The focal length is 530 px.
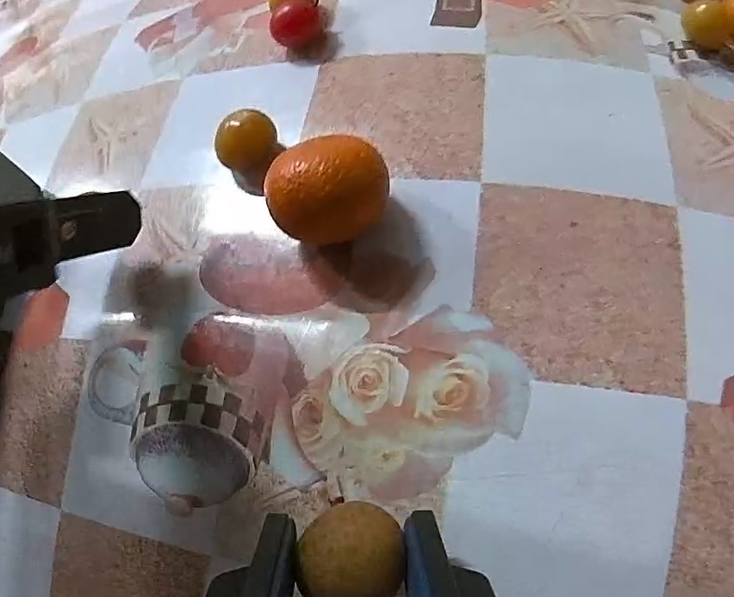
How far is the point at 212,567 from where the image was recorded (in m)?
0.138

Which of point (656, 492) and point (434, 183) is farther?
point (434, 183)

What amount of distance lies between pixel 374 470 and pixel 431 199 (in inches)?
3.40

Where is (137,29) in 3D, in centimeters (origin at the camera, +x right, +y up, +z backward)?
(-12.4, 15.8, -25.2)

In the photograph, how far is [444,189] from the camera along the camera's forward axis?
0.169 meters

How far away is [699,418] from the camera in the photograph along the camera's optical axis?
0.126 meters

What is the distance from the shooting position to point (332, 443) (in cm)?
14.5

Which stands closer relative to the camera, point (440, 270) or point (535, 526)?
point (535, 526)

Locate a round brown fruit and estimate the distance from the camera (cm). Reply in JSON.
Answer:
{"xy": [348, 561], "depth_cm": 9.5}

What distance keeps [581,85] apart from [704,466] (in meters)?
0.137

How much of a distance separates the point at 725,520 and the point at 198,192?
0.206m

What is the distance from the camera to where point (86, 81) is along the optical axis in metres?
0.245

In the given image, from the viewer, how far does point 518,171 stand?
6.55 inches

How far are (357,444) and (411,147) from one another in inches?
3.96

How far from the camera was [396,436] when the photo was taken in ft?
0.466

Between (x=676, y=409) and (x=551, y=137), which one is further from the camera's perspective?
(x=551, y=137)

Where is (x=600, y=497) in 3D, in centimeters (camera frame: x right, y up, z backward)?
(6.3, -5.0, -12.4)

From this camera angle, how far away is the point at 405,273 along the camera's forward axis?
16.0cm
